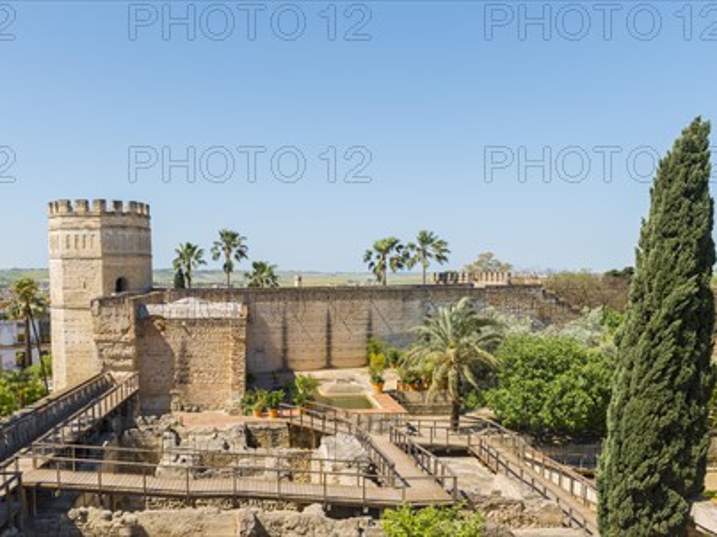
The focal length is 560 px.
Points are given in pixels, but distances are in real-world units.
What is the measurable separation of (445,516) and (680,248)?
8.13 meters

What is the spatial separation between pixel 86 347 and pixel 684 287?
25.3 meters

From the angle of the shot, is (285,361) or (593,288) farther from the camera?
(593,288)

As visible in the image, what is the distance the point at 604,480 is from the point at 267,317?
21.6 m

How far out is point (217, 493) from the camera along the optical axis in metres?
14.3

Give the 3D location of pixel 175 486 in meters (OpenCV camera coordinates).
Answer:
(-4.83, 5.74, 14.35)

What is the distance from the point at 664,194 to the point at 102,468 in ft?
58.2

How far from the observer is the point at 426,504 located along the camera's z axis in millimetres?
14199

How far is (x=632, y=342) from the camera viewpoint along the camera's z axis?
14508 millimetres

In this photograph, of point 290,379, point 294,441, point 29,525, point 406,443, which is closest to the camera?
point 29,525

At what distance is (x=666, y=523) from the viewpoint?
1387 cm

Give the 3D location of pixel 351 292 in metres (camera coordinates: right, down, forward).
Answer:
(-0.51, 1.48, 34.47)

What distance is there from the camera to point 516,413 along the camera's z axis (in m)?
21.9

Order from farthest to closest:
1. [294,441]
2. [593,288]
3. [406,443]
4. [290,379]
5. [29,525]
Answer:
1. [593,288]
2. [290,379]
3. [294,441]
4. [406,443]
5. [29,525]

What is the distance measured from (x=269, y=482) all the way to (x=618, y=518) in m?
8.65

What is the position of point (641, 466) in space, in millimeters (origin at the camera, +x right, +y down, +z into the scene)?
(6579, 4665, 13927)

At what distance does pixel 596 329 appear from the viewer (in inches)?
1300

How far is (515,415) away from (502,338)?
4.22m

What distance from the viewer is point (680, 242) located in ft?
45.1

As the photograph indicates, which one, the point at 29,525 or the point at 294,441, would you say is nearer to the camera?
the point at 29,525

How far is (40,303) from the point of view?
33.6 meters

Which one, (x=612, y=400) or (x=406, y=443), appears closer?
(x=612, y=400)

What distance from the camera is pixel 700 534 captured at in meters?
16.8
